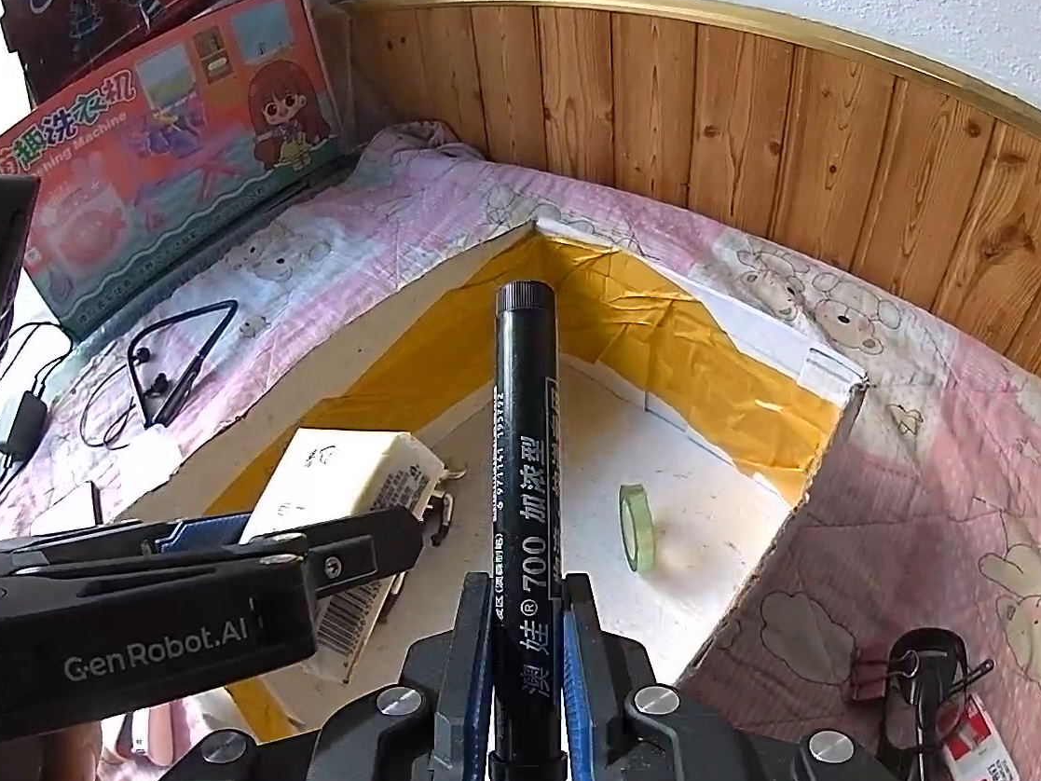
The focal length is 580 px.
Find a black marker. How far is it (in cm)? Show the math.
Position in the image: (527, 556)
Endpoints: (490, 590), (562, 590)
Size in the image = 562 - 490 = 72 px
Actual size ≈ 1.4 cm
Depth = focal length × actual size / size in the image = 580 × 1.4 / 72 = 11.3 cm
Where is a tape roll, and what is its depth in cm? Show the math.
Position in the image: (638, 526)
Endpoints: (631, 484), (644, 574)
Size in the image = √((644 - 631)² + (574 - 484)²) = 91 px
Actual size ≈ 4.9 cm
Depth = focal length × actual size / size in the image = 580 × 4.9 / 91 = 31.2 cm
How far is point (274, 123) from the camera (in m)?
0.63
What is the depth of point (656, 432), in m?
0.38
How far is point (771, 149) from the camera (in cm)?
44.3
